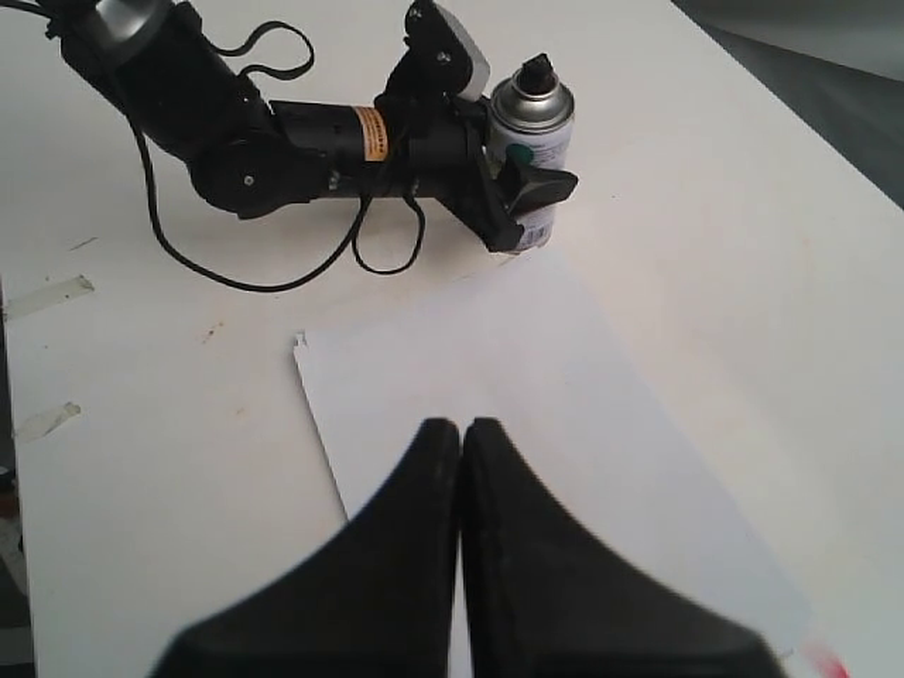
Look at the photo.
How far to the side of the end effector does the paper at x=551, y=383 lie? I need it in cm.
Close to 7.4 centimetres to the right.
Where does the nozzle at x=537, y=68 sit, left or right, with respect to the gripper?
The answer is right.
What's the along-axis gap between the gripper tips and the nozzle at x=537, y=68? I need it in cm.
It's 38.8 centimetres.
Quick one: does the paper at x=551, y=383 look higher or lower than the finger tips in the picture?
In the picture, the paper at x=551, y=383 appears higher than the finger tips.
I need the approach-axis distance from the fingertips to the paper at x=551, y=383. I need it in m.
0.344 metres in the pointing direction.
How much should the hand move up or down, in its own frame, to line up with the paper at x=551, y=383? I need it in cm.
It's 14.7 centimetres down.
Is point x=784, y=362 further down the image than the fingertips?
No.
